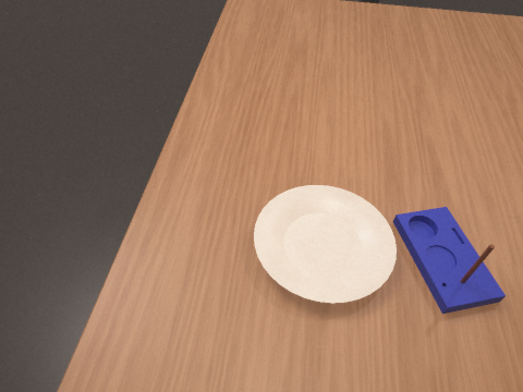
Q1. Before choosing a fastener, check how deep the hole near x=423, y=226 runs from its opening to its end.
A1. About 0.4 inches.

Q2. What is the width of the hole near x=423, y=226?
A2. About 1.3 inches.

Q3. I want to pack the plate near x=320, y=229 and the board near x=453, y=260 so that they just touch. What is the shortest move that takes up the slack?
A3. About 0.7 inches.

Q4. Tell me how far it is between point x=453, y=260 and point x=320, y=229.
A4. About 6.0 inches.

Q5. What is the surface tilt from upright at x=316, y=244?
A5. About 90°.

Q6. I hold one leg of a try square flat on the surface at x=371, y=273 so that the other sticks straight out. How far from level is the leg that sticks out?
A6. About 69°.

